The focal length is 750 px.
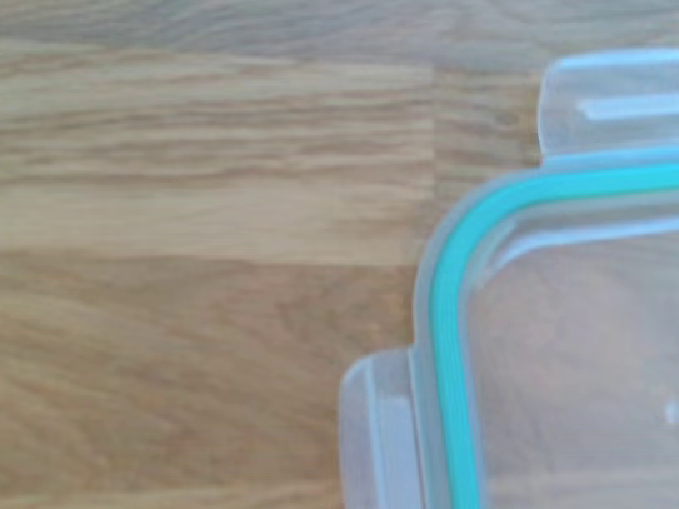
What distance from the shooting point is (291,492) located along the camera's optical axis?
182 millimetres

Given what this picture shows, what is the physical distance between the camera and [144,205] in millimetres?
180

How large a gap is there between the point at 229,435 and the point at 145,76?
3.51 inches

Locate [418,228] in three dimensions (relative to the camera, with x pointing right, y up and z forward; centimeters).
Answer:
(2.0, 0.7, 19.3)

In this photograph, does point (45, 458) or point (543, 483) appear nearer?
point (45, 458)

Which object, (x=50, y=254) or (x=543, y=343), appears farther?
(x=543, y=343)

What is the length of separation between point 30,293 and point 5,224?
0.67 inches

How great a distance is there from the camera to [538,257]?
199 millimetres

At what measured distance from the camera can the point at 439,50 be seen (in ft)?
0.65

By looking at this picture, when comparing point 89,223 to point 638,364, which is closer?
point 89,223

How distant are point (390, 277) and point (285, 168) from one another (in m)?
0.04

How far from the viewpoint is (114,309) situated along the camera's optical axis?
6.96 inches

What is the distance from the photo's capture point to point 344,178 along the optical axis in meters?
0.19

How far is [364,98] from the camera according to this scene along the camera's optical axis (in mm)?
193

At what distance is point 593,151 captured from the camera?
205 mm

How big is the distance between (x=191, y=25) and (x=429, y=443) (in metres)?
0.12

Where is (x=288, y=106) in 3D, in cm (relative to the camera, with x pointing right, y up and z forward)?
(-1.3, 3.7, 18.9)

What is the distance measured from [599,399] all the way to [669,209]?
0.182ft

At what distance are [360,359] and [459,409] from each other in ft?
0.09

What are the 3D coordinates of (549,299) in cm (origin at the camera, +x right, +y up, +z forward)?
(5.5, -1.2, 19.9)

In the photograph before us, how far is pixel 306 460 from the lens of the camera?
18.3 centimetres
